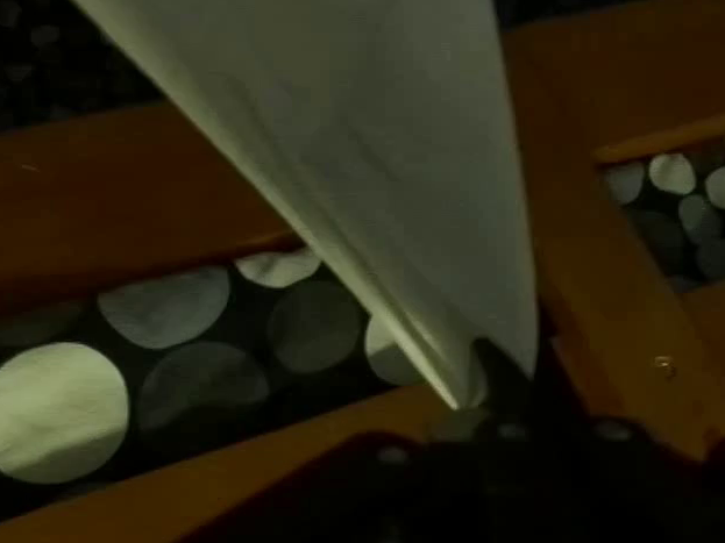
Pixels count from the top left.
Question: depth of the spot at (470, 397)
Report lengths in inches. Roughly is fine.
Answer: Around 6 inches.

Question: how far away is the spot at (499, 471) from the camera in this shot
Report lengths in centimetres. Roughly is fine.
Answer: Around 12 centimetres.

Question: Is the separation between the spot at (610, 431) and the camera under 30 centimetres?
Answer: Yes.

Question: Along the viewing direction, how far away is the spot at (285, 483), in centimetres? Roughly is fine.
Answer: Around 11 centimetres.

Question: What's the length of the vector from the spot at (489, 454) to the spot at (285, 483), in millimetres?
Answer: Around 30 millimetres.

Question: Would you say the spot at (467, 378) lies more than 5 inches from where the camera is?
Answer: Yes.

